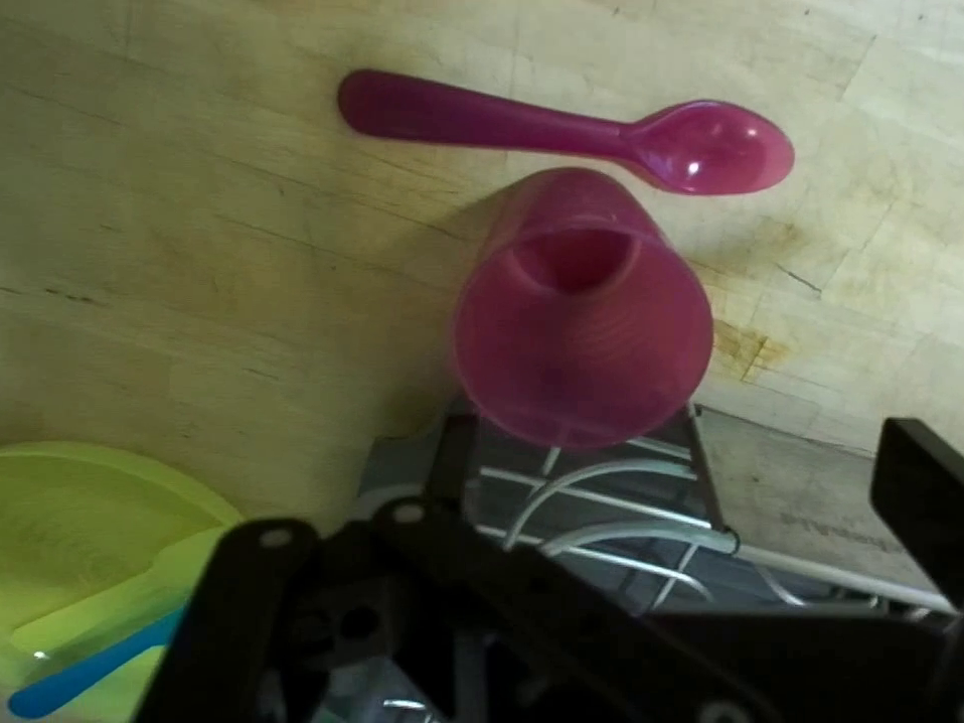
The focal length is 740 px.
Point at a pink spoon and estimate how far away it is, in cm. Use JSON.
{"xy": [529, 123], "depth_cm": 26.0}
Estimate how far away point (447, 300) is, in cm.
30.0
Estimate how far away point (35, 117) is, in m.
0.261
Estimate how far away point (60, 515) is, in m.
0.361
